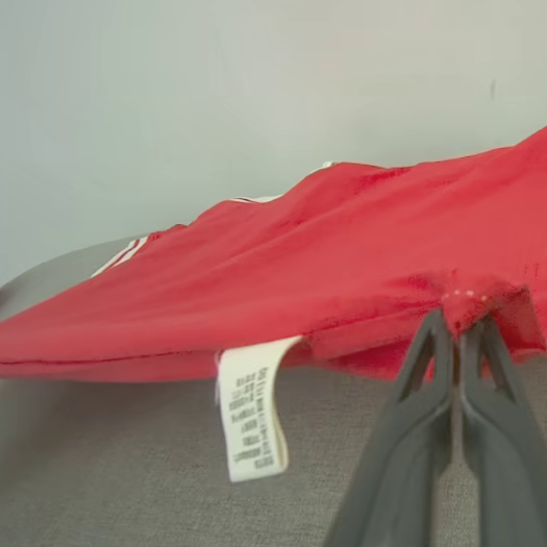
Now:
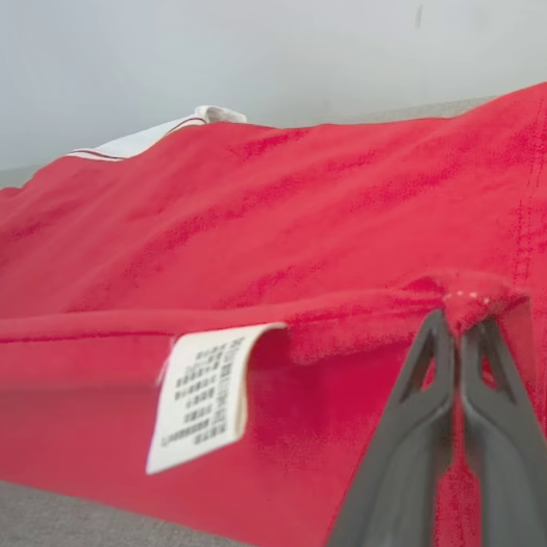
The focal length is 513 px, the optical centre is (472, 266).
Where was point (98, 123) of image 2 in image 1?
[223, 195]
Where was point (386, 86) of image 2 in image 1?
[465, 149]
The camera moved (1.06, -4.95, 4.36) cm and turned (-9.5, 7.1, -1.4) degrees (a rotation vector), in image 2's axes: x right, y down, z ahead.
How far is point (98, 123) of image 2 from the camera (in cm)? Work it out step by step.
Match in image 1: (223, 195)
Lens distortion: too large to triangulate
Depth ≈ 54.5 cm
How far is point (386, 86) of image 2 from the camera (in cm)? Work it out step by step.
Match in image 1: (465, 149)
Lens distortion: small
With the camera's turn undone = (465, 149) rotated by (9.5, -7.1, 1.4) degrees = (403, 52)
Disparity in y = 52 − 86 = -34 px
Pixels from centre = 52 − 266 = -214 px
Depth = (focal length × move down − pixels from centre × move ahead) / disparity = (513 × (-4.95) − (-214) × 4.36) / (-34) = (-2539.35 − (-933.04)) / (-34) = -1606.31 / (-34) = 47.2 cm
